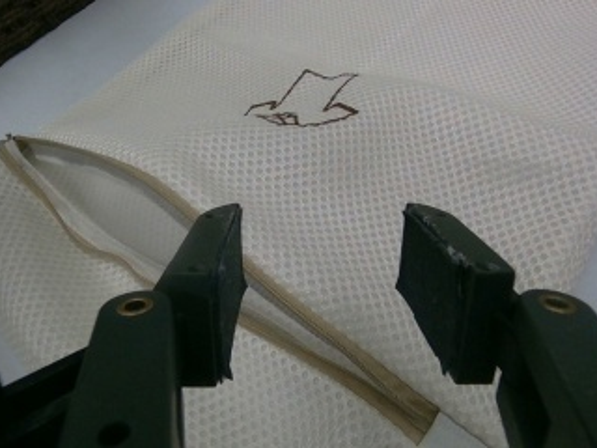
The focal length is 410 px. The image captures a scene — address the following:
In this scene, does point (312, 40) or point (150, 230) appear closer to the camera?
point (150, 230)

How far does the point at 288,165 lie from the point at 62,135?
11.2cm

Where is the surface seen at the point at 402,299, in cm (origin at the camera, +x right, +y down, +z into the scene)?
(3.6, 2.6, 14.1)

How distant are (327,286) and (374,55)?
16.2 centimetres

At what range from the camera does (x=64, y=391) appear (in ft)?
0.221

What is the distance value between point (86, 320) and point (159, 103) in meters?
0.135

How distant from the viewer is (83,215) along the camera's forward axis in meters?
0.204

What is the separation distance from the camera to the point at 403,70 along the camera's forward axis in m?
0.233

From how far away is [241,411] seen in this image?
14.6 cm

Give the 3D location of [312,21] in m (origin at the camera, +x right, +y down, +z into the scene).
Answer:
(0.010, -0.136, 0.270)

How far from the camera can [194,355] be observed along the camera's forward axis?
0.248 feet

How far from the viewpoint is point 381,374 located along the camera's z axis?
0.133 m

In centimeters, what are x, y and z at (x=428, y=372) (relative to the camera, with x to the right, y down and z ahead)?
(4.2, 4.8, 13.1)

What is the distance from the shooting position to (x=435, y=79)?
0.734 ft

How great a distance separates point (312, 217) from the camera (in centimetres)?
16.4

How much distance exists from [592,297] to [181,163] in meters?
0.172

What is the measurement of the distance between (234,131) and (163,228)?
54 mm

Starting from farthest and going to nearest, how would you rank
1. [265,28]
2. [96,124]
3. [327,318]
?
[265,28], [96,124], [327,318]

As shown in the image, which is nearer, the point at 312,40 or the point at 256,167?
the point at 256,167

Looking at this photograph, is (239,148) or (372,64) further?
(372,64)

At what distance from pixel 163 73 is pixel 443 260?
237mm

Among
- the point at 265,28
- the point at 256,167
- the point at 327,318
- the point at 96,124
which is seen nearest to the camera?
the point at 327,318

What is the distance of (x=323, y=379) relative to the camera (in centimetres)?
14.5
